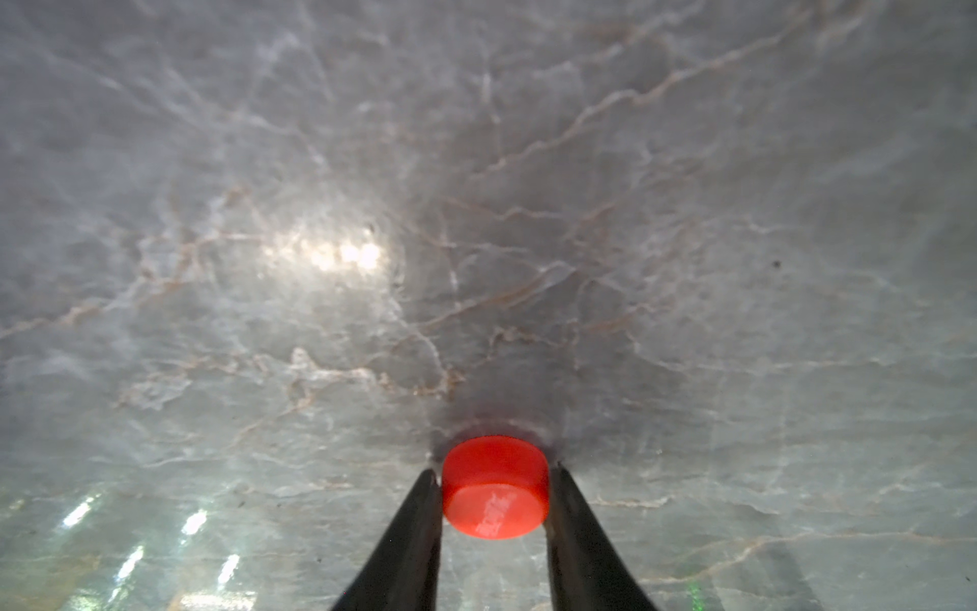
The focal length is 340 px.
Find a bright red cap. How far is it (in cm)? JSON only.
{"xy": [496, 469], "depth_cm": 8.3}
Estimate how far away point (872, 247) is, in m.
0.061
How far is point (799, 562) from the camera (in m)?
0.129
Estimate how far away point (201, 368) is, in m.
0.078
